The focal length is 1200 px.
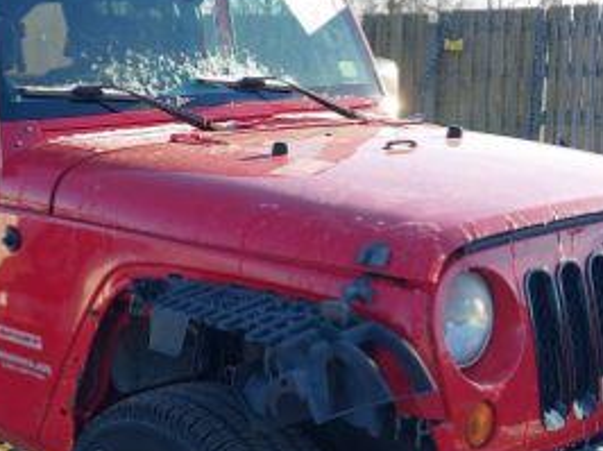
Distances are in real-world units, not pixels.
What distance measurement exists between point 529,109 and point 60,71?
41.0 ft

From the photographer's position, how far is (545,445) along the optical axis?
2836 mm

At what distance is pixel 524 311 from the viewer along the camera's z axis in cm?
277

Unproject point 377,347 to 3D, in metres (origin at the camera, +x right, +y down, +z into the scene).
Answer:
(0.16, 0.26, 2.59)

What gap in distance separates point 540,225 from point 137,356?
1.18m

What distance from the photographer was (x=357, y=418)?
2.53m

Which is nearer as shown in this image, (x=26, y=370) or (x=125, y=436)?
(x=125, y=436)

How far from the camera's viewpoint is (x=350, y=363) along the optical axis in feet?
8.10

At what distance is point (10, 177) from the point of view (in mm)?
3433

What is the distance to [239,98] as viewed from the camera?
398 cm

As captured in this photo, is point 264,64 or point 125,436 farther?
point 264,64

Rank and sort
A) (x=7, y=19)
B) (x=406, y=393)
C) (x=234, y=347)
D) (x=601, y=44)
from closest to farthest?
(x=406, y=393) → (x=234, y=347) → (x=7, y=19) → (x=601, y=44)

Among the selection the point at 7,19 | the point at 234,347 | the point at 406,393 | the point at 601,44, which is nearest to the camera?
the point at 406,393

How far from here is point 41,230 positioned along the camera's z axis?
3319 millimetres

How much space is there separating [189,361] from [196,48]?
4.32 ft

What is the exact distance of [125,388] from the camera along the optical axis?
3360mm

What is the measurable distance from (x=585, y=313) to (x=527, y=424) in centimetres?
33

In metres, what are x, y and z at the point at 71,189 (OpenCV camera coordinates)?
(-0.63, -0.10, 3.25)

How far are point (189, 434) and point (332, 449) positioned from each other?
1.38 ft

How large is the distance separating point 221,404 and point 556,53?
13277 millimetres

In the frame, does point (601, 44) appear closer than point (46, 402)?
No

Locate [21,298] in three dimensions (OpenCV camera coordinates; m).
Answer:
(-0.81, 0.21, 3.41)

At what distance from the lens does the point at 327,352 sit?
2462 millimetres
